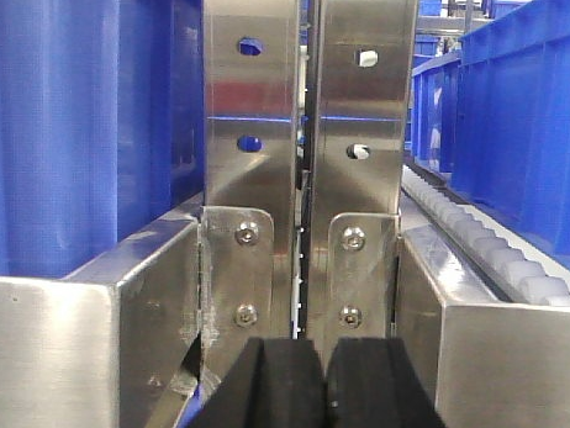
**So how far is point (193,216) from point (526,158) in m? Tell me briefly.**
0.240m or so.

**Distance, point (561,360) to point (106,248) in m? Answer in a sentence.**
My estimate is 0.206m.

**Q: distance between point (106,227) and point (20,305) in m? Answer in a sentence.**
I'd say 0.090m.

**I want to know how far point (106,227) is from the camera. In m, please. Answer in a sentence.**
The camera is 0.296m from point (106,227).

**Depth check: is point (526,158) in front of point (20,305) from the camera's point of view?**
No.

**Could you check if point (106,248) is closer to the camera than 0.16m?**
No.

